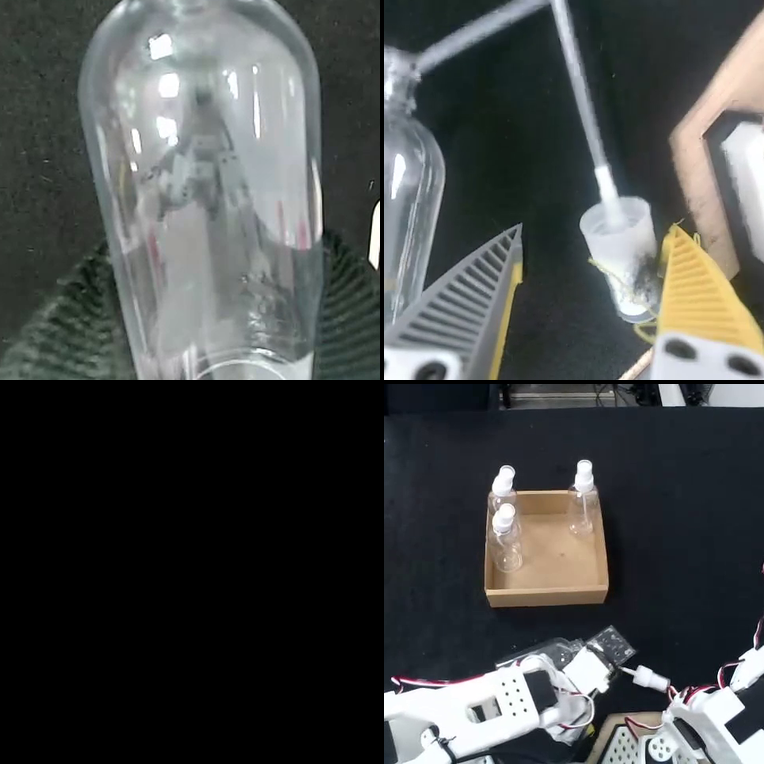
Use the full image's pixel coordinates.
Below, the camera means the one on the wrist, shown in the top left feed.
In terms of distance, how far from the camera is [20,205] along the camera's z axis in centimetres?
17.7

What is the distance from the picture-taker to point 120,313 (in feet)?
0.35

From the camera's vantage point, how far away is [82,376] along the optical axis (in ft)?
0.30

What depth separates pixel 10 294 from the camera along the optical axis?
0.19 m

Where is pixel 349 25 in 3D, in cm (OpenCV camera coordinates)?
(5.0, -5.1, 15.6)

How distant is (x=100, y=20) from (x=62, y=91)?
0.080 feet

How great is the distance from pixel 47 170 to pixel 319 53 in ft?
0.31

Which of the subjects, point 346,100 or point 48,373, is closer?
point 48,373

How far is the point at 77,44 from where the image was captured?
0.16 meters

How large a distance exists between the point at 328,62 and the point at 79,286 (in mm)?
102

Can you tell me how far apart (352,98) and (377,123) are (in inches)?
0.51

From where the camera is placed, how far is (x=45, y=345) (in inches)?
3.78

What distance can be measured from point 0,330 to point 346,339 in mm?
143

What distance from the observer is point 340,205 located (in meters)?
0.18

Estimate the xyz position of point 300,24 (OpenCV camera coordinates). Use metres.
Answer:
(0.034, -0.051, 0.155)

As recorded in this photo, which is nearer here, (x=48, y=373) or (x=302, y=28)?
(x=48, y=373)

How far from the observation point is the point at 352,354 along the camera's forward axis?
0.09m

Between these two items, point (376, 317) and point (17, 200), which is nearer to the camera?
point (376, 317)

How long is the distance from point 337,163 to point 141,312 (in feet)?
0.30

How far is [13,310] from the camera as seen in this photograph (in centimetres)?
19.2

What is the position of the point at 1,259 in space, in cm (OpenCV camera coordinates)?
(-6.3, 2.3, 18.5)
